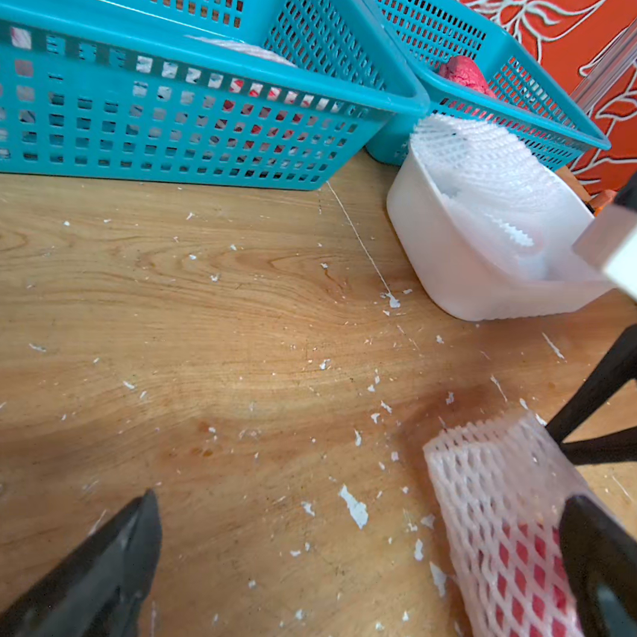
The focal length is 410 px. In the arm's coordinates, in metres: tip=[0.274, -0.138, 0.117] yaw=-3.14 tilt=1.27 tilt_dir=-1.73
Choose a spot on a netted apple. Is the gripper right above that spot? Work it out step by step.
Netted apple: pixel (504, 525)
Going straight down, the gripper lands at: (243, 592)
Offset right in the picture ≈ 0.107 m
Offset up in the picture ≈ 0.027 m
Picture right, in the arm's axes = (cos(yaw), sin(yaw)) = (cos(-3.14), sin(-3.14)) = (-1.000, -0.002)
Picture up, in the arm's axes = (-sin(yaw), cos(yaw)) = (0.002, -1.000)
Move = offset right * picture right + offset up * picture up = 0.107 * (-1.000, -0.002) + 0.027 * (0.002, -1.000) = (-0.107, -0.027) m
New position = tip + move = (0.274, -0.138) + (-0.107, -0.027) = (0.167, -0.165) m
Length of the move = sqrt((-0.107)^2 + (-0.027)^2) = 0.110 m
Lined up (within 0.02 m)? 0.110 >= 0.02, so no
